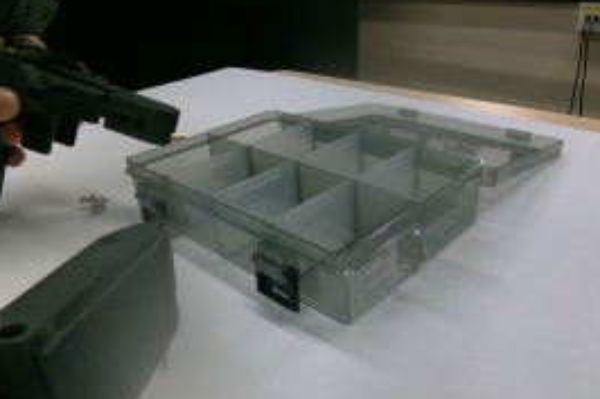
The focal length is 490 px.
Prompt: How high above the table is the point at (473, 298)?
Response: 0.0 cm.

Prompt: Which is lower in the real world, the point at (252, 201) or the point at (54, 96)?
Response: The point at (252, 201).

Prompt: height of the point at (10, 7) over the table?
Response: 13.4 cm.

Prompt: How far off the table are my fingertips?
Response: 9.6 cm.

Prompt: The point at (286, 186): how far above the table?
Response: 2.9 cm.

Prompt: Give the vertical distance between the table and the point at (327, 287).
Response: 2.1 cm.

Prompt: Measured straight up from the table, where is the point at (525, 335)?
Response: 0.0 cm.

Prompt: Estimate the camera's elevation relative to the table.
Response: 15.7 cm.

